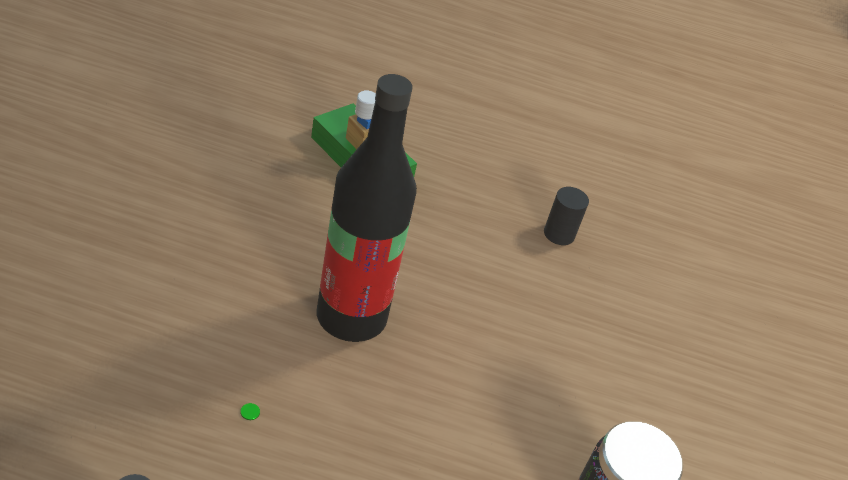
How far is the bottle near (369, 222) from me, looking through this camera?
Around 91.5 centimeters.
Could you check if the coin near (250, 411) is closer to the camera than 40 centimeters?
No.
Please determine how far apart the cylinder near (365, 104) and the point at (351, 112) are.
Close to 9.6 centimeters.
What's the z-distance of the cylinder near (365, 104) from the camera?
It's roughly 115.6 centimeters from the lens.
Quick one: depth of the point at (249, 343)?
Roughly 101.2 centimeters.
Say the depth of the point at (351, 112).
Estimated at 125.0 centimeters.
If I'm looking through this camera, how far away is the point at (75, 202)?
Close to 110.7 centimeters.
